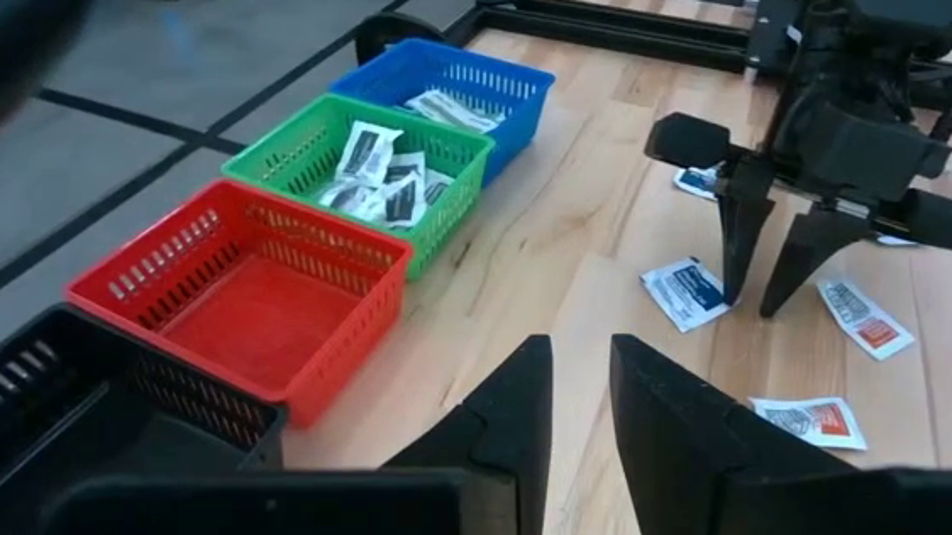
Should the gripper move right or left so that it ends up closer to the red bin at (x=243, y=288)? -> Left.
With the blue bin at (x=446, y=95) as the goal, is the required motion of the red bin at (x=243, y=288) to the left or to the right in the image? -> Right.
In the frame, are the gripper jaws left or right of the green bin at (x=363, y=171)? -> Right.
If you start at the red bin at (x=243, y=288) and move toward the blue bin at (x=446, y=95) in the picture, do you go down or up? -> Up.
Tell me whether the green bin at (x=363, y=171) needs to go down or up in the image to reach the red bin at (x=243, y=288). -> Down.
